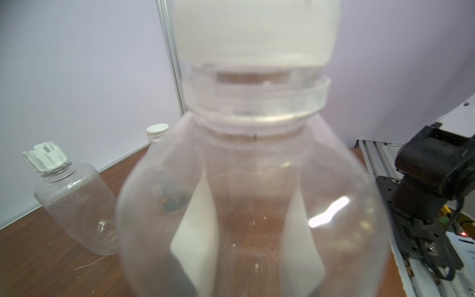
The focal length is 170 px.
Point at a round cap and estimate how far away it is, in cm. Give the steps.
Pixel: (157, 130)
Edges: (147, 137), (169, 126)
Size in the image = sqrt((169 - 147)^2 + (137 - 126)^2) = 25 px
Actual size ≈ 4.0 cm
Depth = focal length * actual size / size in the image = 170 * 4.0 / 25 = 27.2 cm
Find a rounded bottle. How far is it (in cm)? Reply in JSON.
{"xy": [77, 203], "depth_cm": 23.0}
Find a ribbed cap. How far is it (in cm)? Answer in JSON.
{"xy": [45, 156], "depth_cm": 20.7}
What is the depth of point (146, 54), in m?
0.547
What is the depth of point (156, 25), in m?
0.554
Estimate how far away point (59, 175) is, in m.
0.216
